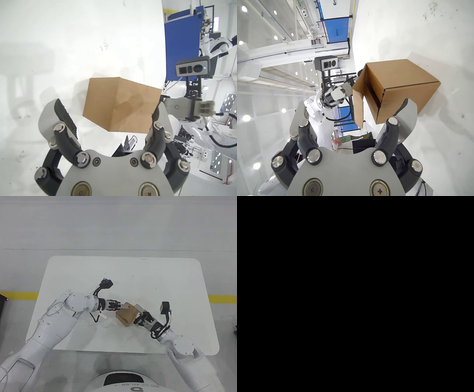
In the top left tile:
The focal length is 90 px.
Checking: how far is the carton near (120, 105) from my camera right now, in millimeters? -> 130 millimeters
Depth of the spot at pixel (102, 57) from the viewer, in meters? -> 0.190 meters
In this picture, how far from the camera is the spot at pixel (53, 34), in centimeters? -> 12.2 centimeters
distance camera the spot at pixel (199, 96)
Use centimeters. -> 21.4 centimeters
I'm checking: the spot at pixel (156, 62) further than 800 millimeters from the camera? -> No
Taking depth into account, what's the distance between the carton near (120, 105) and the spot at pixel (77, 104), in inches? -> 3.5 inches
